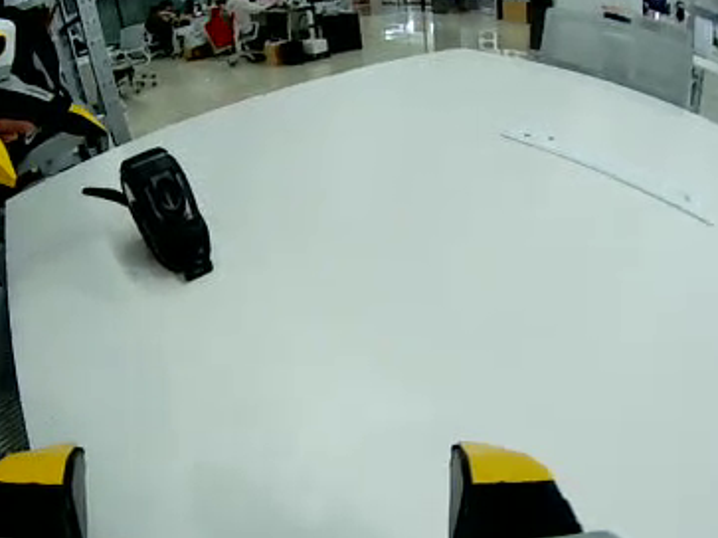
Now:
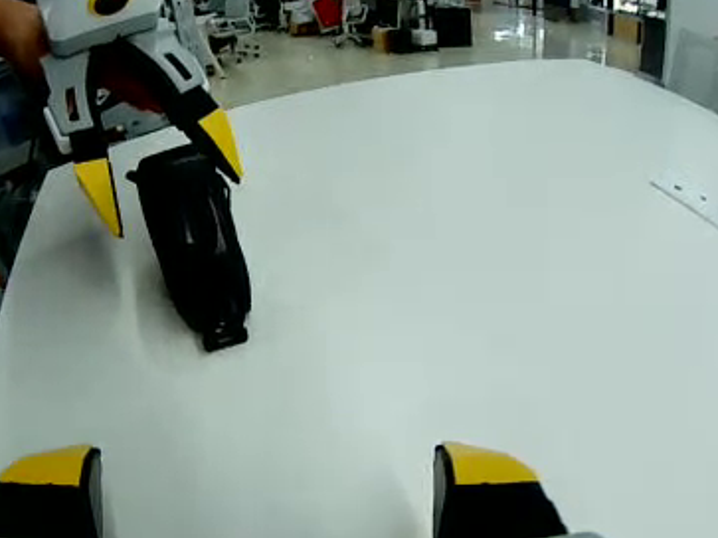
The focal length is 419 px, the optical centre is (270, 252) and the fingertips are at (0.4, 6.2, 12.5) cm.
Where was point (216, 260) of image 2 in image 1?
[187, 224]
